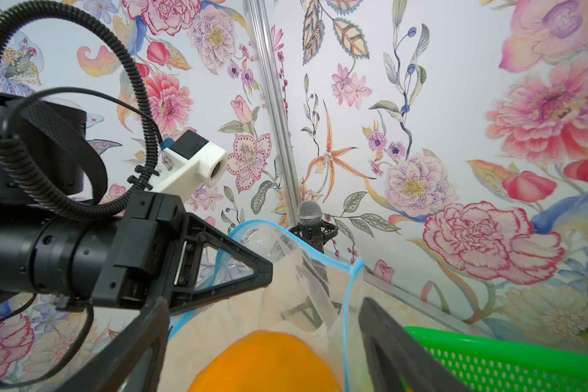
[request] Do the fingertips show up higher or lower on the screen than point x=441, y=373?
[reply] In the shot, the fingertips appear higher than point x=441, y=373.
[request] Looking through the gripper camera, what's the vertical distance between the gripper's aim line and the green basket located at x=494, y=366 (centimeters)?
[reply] Move 20.5cm down.
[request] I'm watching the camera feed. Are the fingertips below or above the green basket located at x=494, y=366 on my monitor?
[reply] In the picture, the fingertips are above the green basket located at x=494, y=366.
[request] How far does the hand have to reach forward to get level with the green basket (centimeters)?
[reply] 8.6cm or so.
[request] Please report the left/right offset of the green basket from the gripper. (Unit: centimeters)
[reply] Just about 26.8cm right.
